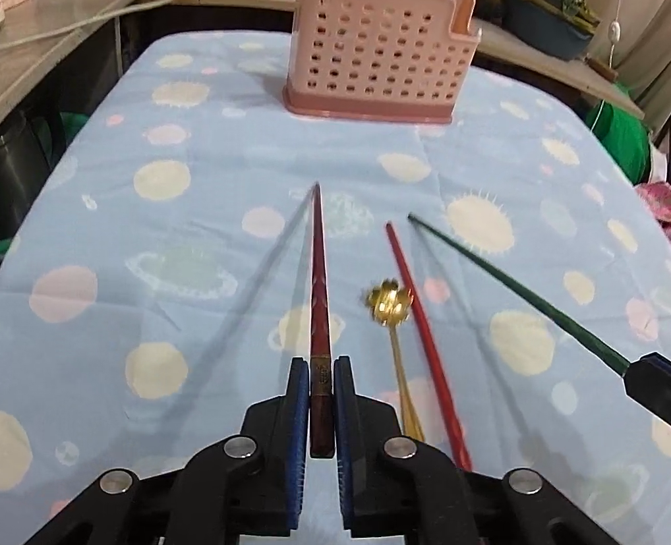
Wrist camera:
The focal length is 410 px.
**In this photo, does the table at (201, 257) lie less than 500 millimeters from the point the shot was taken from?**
Yes

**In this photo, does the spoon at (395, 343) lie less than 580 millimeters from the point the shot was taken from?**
Yes

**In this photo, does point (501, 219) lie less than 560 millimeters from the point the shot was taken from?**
Yes

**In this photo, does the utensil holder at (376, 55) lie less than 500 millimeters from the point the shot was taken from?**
Yes

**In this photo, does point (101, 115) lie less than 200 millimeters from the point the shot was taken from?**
No

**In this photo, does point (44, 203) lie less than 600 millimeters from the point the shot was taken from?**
Yes

